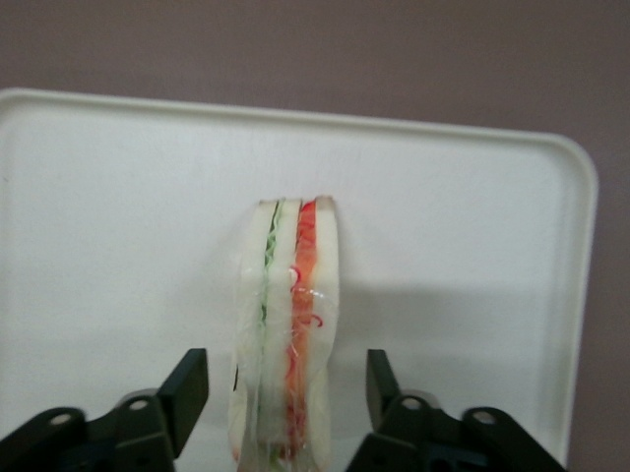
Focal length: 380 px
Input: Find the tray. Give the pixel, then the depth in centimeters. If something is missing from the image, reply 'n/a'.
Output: (119, 197), 23.1 centimeters
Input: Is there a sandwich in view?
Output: yes
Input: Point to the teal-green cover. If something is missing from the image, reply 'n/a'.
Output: n/a
